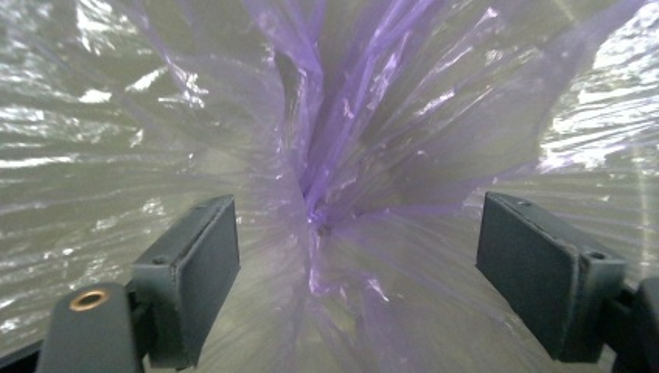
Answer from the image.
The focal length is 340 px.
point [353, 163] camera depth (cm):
17
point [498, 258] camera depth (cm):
9
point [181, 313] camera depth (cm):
6
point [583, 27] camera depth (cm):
10
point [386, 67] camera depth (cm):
14
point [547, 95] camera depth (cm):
11
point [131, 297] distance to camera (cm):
6
